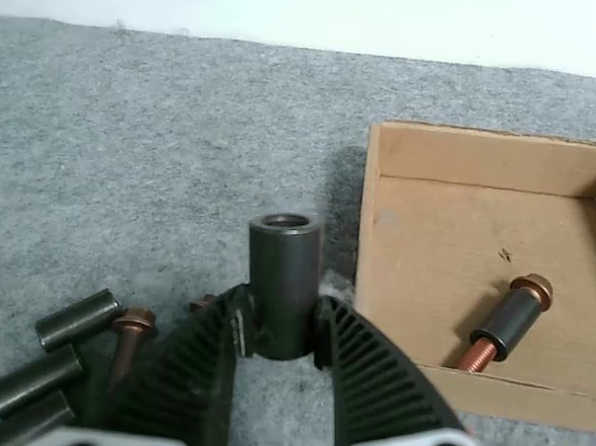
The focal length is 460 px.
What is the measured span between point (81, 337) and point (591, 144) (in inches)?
11.57

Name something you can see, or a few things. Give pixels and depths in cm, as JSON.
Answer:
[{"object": "sleeve", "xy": [287, 267], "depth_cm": 11.7}]

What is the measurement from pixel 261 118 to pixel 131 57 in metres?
0.151

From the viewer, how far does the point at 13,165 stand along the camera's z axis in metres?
0.304

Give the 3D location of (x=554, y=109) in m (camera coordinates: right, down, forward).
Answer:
(0.208, -0.092, 0.367)

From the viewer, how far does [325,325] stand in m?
0.114

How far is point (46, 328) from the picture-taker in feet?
0.674

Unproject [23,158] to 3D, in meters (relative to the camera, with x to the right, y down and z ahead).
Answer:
(-0.183, -0.043, 0.310)

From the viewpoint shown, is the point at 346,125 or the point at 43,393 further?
the point at 346,125

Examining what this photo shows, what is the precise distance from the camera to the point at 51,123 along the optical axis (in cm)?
33.8

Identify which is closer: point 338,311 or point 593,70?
point 338,311

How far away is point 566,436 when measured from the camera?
19.0 cm

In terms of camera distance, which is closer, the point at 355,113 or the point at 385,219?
the point at 385,219

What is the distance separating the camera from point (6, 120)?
1.114 ft

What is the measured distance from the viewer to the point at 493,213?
28.1 cm

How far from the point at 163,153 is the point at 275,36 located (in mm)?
188

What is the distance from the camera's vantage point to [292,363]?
211 millimetres

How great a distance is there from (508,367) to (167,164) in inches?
9.20
